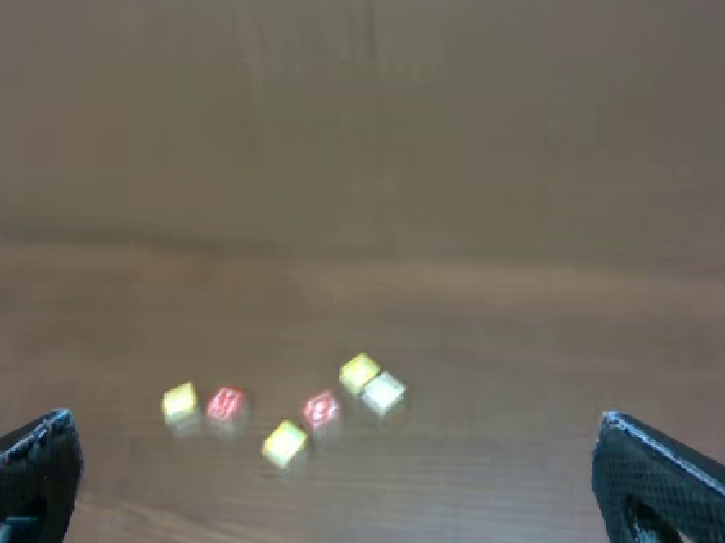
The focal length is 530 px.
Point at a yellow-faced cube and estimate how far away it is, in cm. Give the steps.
Location: (285, 444)
Endpoints: (269, 460), (300, 429)
Apparent size = sqrt((300 - 269)^2 + (460 - 429)^2) = 44 px
Actual size: about 3.9 cm
Depth = focal length * actual size / apparent size = 530 * 3.9 / 44 = 47.0 cm
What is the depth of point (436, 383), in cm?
54.7
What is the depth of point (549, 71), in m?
0.519
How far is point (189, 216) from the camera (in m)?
0.772
